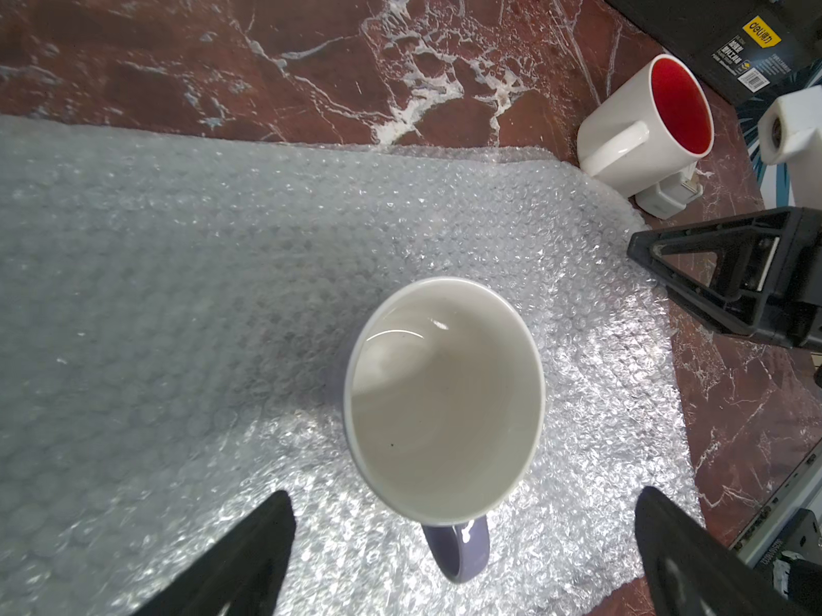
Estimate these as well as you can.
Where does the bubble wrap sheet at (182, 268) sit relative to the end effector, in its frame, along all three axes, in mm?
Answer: Your fingertips get to the bubble wrap sheet if you move the hand 141 millimeters left, 26 millimeters up and 100 millimeters forward.
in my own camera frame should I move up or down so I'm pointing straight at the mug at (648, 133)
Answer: For the jaws to point directly at the mug at (648, 133), the camera frame direction is up.
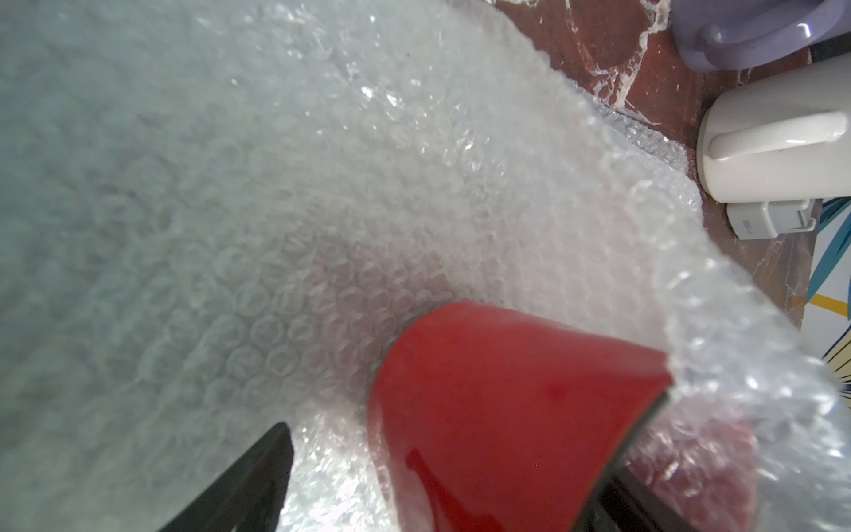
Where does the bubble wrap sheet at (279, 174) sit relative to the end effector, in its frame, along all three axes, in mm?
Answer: Your fingertips get to the bubble wrap sheet if you move the hand 47 millimeters left, 69 millimeters up and 37 millimeters forward.
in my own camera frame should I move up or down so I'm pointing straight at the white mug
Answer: For the jaws to point directly at the white mug, the camera frame direction is up.
